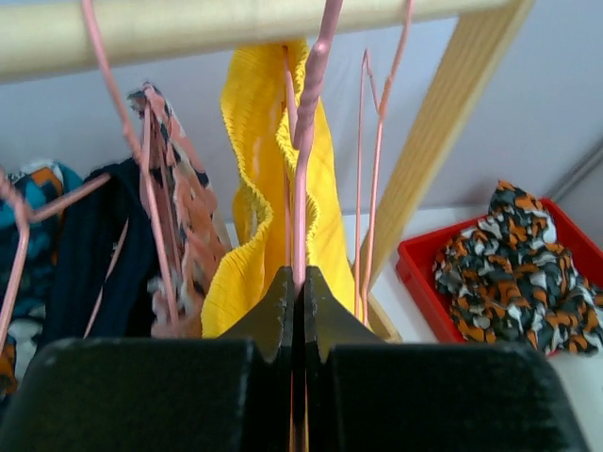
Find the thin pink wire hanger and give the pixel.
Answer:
(309,122)

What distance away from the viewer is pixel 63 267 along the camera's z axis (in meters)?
0.310

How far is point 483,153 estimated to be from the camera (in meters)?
0.779

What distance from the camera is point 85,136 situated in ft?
1.854

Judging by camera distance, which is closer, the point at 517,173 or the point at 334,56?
the point at 334,56

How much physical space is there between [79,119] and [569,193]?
3.515 feet

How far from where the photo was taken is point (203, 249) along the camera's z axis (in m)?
0.340

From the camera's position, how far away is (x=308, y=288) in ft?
0.372

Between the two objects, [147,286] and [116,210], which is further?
[116,210]

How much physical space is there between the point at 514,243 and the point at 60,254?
0.760 m

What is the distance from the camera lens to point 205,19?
0.173m

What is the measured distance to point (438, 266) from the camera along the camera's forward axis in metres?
0.752

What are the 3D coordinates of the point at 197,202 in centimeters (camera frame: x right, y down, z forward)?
(-11.2, -2.7, 39.4)

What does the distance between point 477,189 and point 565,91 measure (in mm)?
271

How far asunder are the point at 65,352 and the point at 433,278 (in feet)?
2.590

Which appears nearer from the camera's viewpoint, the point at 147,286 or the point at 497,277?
the point at 147,286

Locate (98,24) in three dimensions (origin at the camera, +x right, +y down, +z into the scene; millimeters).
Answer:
(-85, -85, 151)

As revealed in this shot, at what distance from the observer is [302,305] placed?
10.3 centimetres
